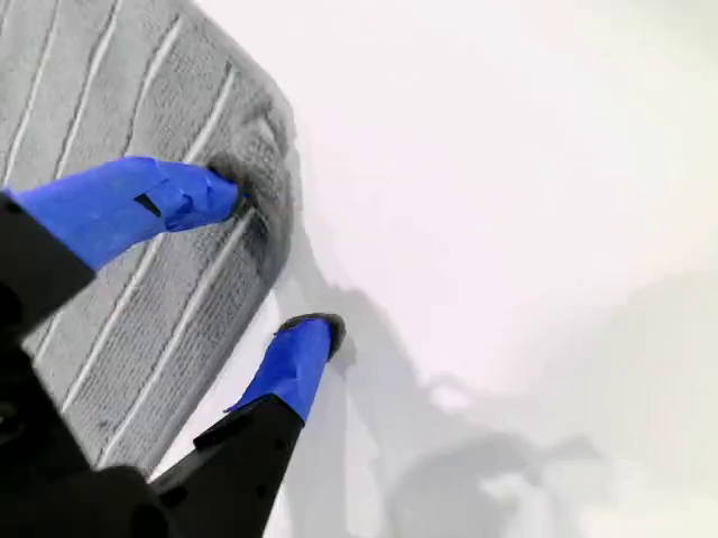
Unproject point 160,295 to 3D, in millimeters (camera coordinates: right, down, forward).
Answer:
(-74, 10, 185)

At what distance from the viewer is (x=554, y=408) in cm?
13.8

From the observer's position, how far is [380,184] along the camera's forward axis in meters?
0.151

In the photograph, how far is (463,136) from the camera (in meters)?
0.140

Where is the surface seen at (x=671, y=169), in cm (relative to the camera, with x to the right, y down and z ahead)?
(7.4, -2.4, 12.2)

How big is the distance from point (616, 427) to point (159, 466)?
157 millimetres

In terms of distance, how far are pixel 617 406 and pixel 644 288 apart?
0.103 ft

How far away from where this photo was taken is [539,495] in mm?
142

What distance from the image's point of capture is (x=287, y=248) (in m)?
0.165

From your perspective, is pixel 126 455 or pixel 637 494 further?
pixel 126 455

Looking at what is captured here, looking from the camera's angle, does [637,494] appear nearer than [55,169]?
Yes

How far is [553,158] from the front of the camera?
132 mm

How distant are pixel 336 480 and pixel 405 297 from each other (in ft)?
0.217

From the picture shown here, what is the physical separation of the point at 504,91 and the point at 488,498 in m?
0.114

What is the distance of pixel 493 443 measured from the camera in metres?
0.145

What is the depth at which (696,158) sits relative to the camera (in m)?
0.119

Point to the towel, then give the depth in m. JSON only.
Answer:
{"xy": [147, 304], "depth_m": 0.188}
